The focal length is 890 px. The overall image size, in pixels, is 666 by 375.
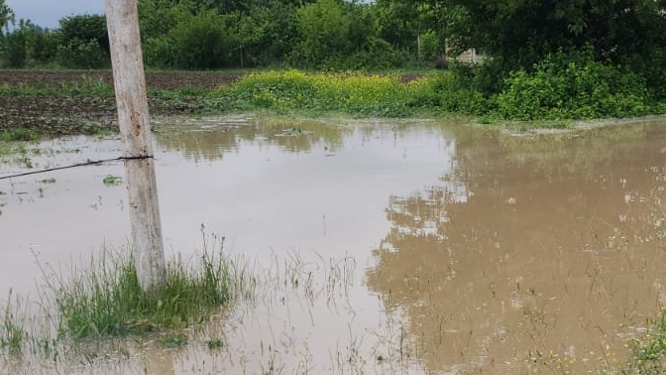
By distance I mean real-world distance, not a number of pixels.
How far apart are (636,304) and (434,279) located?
2002 millimetres

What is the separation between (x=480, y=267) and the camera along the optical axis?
8.52 m

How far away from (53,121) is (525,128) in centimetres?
1166

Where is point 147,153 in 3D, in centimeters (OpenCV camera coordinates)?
(-141, -25, 745)

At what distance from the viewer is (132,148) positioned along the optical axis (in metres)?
7.36

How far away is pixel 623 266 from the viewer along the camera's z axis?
8.07 m

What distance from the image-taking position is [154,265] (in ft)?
24.5

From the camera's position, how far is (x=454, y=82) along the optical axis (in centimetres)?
2683

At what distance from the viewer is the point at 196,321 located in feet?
23.6

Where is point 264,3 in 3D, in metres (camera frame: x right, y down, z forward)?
(-4.39, -12.52, 65.19)

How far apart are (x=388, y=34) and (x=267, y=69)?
9247 millimetres

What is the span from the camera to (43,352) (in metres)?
6.65

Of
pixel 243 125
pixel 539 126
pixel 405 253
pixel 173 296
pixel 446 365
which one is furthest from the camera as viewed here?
pixel 243 125

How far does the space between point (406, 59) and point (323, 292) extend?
4808cm

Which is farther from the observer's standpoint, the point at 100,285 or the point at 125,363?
the point at 100,285

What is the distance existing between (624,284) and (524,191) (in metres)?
5.00

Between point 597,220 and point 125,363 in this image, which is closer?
point 125,363

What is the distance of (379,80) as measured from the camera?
105ft

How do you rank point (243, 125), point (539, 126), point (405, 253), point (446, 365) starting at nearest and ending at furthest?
point (446, 365) < point (405, 253) < point (539, 126) < point (243, 125)

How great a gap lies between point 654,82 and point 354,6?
34.2 m

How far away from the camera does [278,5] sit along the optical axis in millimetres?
63007

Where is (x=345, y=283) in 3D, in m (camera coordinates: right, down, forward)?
(0.12, 0.88, 8.27)

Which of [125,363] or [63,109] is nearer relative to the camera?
[125,363]
